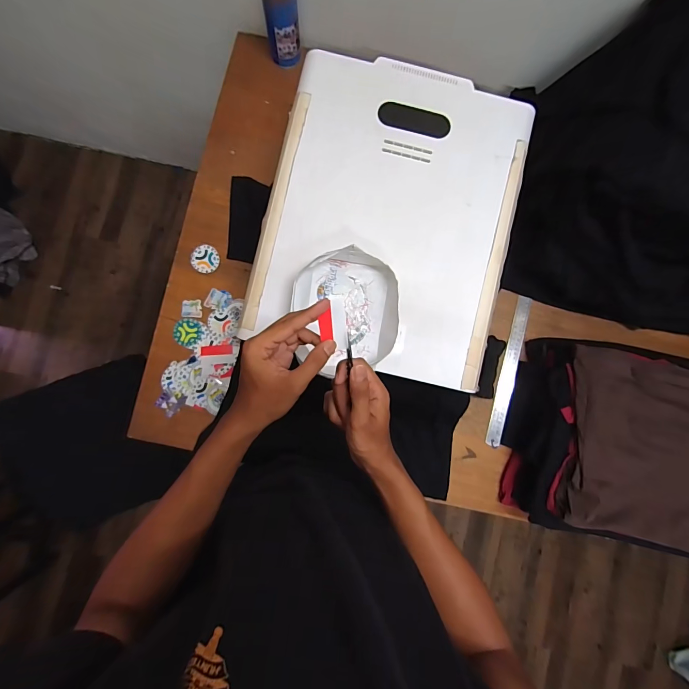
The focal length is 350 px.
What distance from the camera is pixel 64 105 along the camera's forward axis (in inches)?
57.20

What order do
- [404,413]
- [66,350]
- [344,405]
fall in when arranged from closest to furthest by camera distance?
[344,405], [404,413], [66,350]

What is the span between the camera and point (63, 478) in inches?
50.87

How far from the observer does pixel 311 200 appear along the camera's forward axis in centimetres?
57.1

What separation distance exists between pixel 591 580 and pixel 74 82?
9.797 ft

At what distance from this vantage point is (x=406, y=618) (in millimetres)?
293

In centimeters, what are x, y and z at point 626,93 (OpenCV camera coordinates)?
(40.2, -35.9, 49.6)

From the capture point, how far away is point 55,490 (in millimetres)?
1276

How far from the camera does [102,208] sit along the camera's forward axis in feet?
5.02

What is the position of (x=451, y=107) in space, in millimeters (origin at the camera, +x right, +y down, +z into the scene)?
(180, -400, 585)

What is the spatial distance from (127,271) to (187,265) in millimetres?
1038

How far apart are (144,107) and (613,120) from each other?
1.76 meters

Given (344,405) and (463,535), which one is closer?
(344,405)

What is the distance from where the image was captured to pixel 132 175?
1.56 m

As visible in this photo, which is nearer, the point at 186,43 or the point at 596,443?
the point at 596,443

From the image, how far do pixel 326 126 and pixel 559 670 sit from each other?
2.17m

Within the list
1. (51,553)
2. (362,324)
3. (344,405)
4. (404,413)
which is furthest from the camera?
(51,553)

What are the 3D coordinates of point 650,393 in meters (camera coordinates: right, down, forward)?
(0.570, 0.091, 0.647)

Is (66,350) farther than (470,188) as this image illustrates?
Yes

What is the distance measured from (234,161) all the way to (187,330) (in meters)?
0.37

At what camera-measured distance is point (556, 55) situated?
668mm

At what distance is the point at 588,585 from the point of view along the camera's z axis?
148.5 centimetres

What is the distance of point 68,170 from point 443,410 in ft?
6.16
